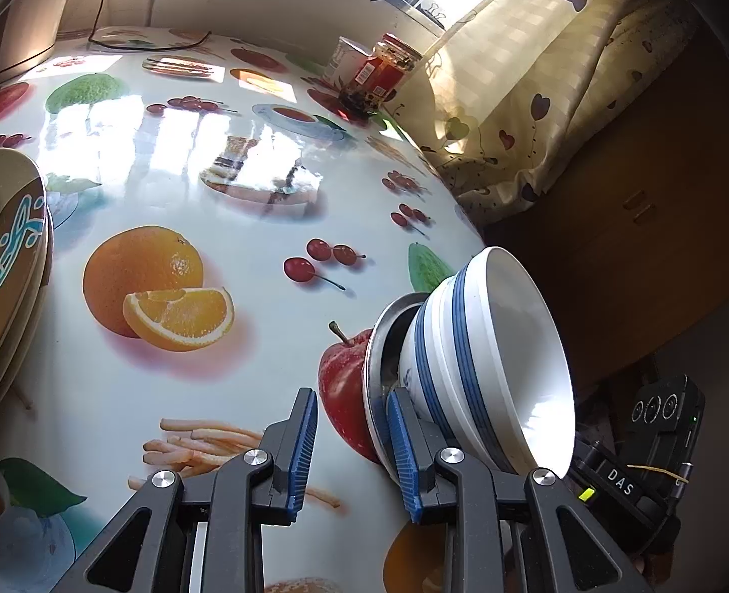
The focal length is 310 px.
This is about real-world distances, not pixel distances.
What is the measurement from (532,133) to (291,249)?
25.38 inches

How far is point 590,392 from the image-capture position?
857 mm

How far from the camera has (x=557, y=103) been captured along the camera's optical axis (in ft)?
1.445

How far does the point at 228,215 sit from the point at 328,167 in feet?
0.425

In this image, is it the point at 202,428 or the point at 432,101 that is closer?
the point at 202,428

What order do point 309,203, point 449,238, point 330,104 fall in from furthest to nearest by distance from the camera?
point 330,104
point 449,238
point 309,203

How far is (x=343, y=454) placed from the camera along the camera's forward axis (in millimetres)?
139

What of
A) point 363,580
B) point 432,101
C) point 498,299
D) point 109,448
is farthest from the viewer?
point 432,101

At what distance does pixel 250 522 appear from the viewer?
0.050 meters

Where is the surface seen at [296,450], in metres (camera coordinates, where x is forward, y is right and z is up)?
(0.080, -0.019, -0.044)

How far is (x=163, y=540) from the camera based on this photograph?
1.53 inches

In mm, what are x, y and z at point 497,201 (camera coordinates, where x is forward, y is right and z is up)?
(614, 293, 211)

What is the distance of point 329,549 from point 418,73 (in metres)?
0.716

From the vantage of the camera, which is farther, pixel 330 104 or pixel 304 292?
pixel 330 104

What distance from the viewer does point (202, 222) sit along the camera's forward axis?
0.158 m

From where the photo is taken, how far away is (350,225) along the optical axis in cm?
23.8

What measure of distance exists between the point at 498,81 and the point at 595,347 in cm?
81.9

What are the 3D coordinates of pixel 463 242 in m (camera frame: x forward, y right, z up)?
(0.355, 0.120, 0.066)

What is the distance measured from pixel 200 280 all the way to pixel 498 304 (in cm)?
15.8

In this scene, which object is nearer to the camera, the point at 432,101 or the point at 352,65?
the point at 352,65

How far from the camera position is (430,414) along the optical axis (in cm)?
10.1

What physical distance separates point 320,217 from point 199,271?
105 mm

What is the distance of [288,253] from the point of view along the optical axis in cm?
18.5
